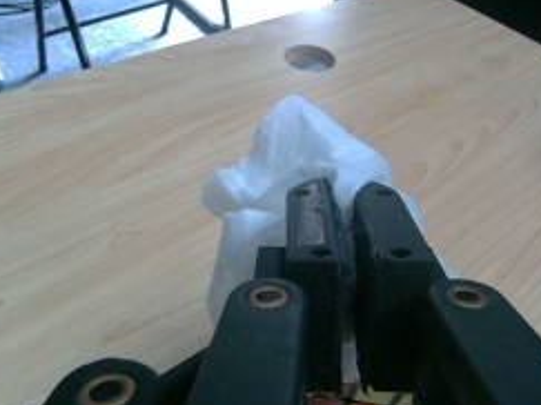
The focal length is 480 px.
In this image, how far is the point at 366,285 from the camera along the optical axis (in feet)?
0.269

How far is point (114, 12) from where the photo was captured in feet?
5.591

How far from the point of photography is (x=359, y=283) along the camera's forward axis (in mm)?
86

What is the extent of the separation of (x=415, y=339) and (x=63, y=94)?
395mm

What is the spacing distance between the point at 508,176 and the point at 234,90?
237mm

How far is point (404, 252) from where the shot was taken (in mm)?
79

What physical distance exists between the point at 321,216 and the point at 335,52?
0.421 meters

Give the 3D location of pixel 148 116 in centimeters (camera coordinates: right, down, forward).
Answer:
(-9.7, -6.8, 39.1)

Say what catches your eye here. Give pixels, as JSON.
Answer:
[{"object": "crumpled white wipe", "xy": [294, 143]}]

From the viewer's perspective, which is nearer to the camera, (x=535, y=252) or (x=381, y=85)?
(x=535, y=252)

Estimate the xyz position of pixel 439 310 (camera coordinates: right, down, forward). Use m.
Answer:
(0.024, 0.015, 0.067)

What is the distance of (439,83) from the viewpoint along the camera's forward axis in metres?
0.454

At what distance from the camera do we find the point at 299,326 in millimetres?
65

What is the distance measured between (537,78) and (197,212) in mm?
374

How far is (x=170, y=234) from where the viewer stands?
0.310m

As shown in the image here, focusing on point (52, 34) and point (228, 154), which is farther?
point (52, 34)

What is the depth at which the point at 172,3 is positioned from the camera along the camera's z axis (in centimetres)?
156.7

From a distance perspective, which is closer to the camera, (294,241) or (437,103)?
(294,241)
